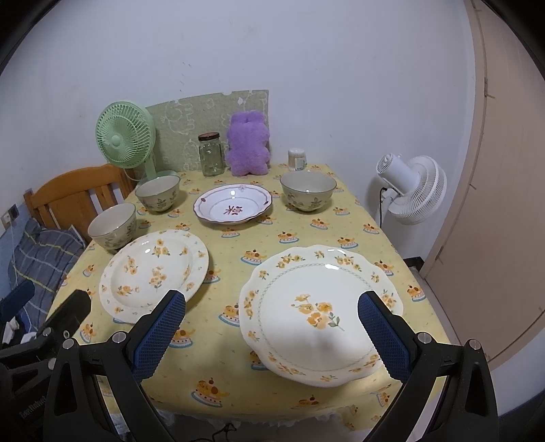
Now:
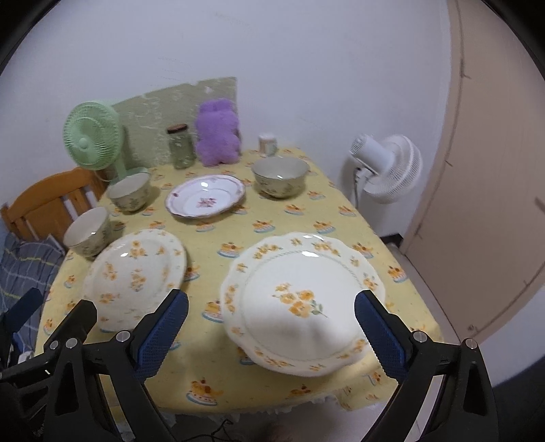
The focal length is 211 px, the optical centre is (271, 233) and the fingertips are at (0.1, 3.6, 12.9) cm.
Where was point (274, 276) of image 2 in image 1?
[294, 286]
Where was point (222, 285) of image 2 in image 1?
[242, 290]
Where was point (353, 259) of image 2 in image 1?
[373, 274]
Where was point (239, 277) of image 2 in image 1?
[260, 284]
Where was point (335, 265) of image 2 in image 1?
[355, 279]
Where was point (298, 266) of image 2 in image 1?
[319, 277]
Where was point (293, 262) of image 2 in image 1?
[314, 274]
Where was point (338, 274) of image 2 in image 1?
[357, 288]
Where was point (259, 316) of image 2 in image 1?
[276, 323]
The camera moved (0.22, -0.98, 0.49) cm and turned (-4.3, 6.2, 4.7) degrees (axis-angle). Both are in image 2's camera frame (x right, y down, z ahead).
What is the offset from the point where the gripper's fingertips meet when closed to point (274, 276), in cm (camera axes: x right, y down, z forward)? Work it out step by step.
Match in image 1: (294, 286)
Lens distortion: small
Corrected for the turn = (294, 286) rotated by (4.3, -6.2, -4.7) degrees = (274, 268)
Shift in y = 268 - 276 = -8 px, too small to triangulate
Depth by eye ~ 29.8 cm
Right of the camera ~ 0.5 cm
Down from the camera ~ 6.3 cm
From the fingertips = (right, down, depth) - fingertips = (0.5, 6.3, 29.8) - (0.1, 3.6, 12.9) = (0.4, 2.7, 16.9) cm
Between the fingers? no
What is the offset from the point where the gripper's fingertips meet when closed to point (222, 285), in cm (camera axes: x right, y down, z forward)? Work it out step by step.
Match in image 1: (242, 290)
Lens distortion: small
Corrected for the turn = (242, 290) rotated by (4.3, -6.2, -4.7) degrees = (223, 277)
Shift in y = 277 - 285 = -8 px, too small to triangulate
Depth by eye ~ 25.8 cm
Right of the camera ~ -6.1 cm
Down from the camera ~ 6.7 cm
From the fingertips = (right, down, depth) - fingertips = (-6.1, 6.7, 25.8) - (0.1, 3.6, 12.9) = (-6.2, 3.1, 12.9) cm
Between the fingers? no
